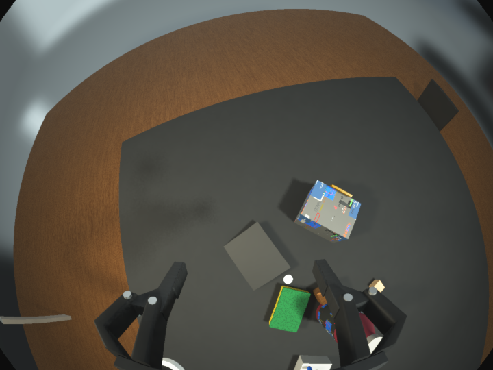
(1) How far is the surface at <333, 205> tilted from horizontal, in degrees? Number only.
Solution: 0
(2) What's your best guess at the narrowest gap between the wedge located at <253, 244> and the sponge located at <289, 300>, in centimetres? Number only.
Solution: 2.5
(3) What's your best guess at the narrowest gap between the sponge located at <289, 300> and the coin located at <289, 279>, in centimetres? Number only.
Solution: 0.6
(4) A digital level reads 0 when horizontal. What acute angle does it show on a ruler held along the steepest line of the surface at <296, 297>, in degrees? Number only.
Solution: 0
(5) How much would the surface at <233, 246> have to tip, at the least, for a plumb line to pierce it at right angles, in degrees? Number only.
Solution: 15
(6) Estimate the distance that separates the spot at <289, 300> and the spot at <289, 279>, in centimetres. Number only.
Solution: 4.6
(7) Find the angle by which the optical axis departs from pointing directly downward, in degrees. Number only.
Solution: 22
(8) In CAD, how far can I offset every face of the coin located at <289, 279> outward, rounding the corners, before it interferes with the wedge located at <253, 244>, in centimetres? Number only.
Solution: 1.1
